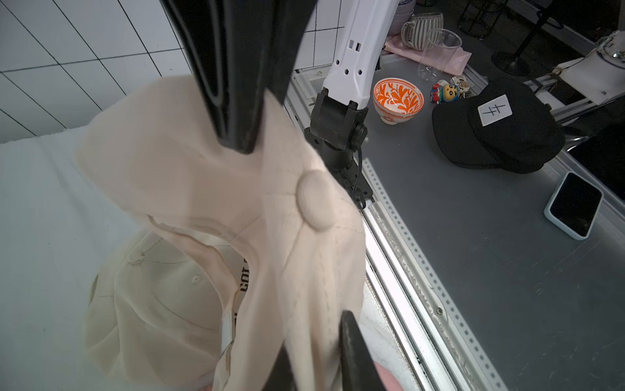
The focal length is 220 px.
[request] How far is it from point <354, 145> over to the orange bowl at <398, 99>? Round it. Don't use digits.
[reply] nine inches
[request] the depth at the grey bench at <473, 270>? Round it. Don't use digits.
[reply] fourteen inches
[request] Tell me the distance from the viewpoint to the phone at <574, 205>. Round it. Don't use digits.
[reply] sixteen inches
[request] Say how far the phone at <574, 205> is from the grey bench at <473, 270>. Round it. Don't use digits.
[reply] ten inches
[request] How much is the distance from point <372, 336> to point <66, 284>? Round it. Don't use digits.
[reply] seventeen inches
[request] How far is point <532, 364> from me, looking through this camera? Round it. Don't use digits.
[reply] twelve inches
